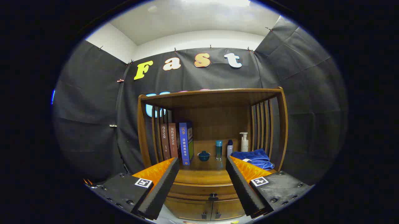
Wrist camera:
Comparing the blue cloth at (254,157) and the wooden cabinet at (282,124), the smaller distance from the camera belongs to the wooden cabinet.
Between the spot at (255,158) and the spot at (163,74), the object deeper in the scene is the spot at (163,74).
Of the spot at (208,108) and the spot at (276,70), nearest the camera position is the spot at (208,108).
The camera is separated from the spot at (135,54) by 119 cm.
